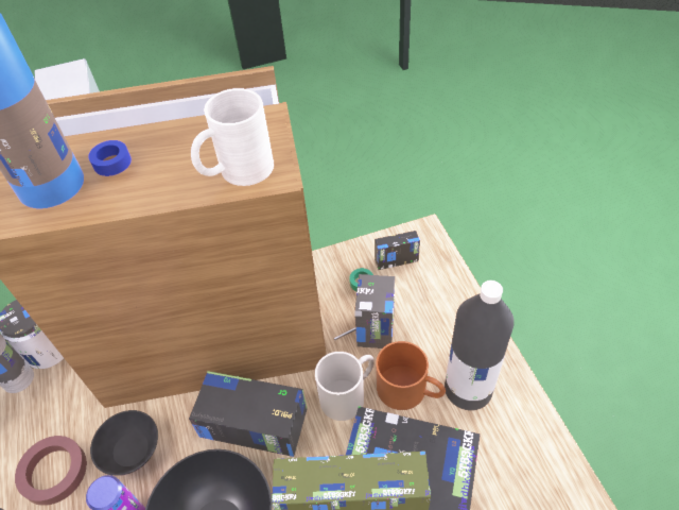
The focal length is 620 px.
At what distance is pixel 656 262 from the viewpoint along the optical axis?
90.25 inches

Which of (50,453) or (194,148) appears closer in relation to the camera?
(194,148)

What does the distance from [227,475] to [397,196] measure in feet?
5.654

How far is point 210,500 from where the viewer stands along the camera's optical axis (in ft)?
3.360

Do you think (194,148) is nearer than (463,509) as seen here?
Yes

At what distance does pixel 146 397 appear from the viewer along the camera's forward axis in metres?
1.144

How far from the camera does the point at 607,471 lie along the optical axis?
5.993 feet

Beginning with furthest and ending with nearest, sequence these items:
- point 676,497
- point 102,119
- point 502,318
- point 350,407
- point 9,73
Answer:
point 676,497 > point 350,407 > point 102,119 > point 502,318 > point 9,73

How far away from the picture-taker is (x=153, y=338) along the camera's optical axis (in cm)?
100.1

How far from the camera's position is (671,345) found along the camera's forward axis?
81.66 inches

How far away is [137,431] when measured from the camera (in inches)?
43.57

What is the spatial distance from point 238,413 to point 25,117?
0.568m

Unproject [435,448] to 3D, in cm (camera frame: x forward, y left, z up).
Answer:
(102.9, -16.0, -32.3)

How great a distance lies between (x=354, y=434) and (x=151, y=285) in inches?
16.82

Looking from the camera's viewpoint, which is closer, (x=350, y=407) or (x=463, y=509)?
(x=463, y=509)

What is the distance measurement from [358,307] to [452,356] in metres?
0.190

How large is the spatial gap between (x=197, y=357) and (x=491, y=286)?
51.5cm

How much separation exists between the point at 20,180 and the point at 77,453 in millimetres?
532

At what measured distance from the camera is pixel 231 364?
110.7 cm

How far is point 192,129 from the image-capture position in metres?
0.895

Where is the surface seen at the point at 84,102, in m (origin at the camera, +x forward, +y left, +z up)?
(0.976, 0.404, 0.241)

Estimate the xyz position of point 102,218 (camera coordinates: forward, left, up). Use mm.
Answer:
(792, 305, 47)

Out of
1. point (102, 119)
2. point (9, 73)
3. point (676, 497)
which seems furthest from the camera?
point (676, 497)
